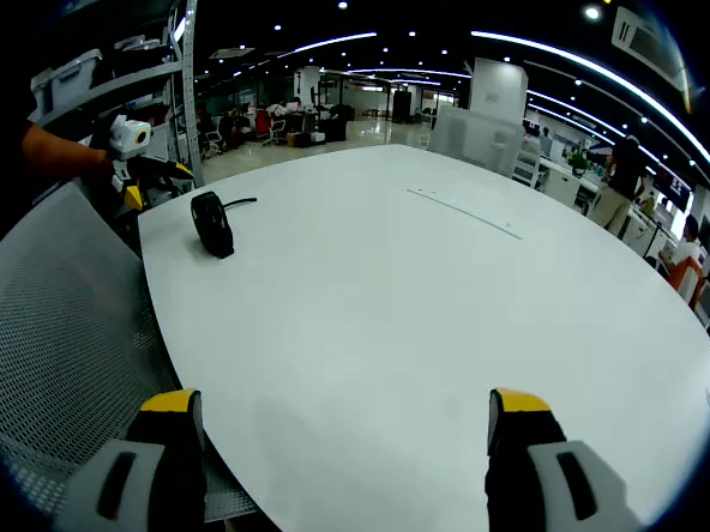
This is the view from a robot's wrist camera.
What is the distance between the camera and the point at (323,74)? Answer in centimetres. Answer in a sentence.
In camera coordinates, the point at (323,74) has a depth of 495.3 cm.
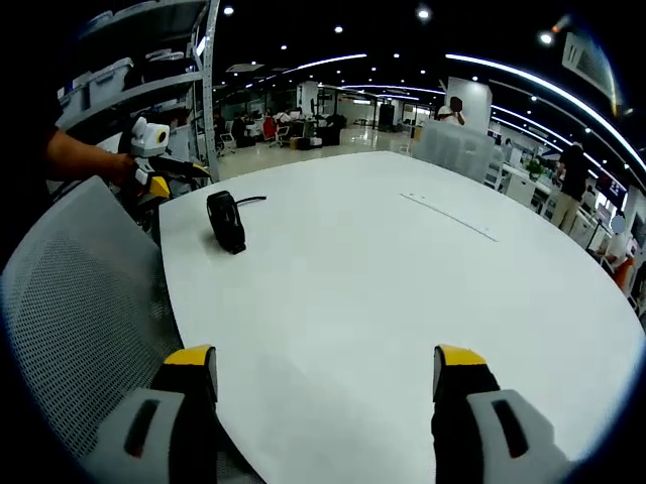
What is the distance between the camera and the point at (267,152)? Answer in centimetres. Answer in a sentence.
In camera coordinates, the point at (267,152) has a depth of 447.9 cm.
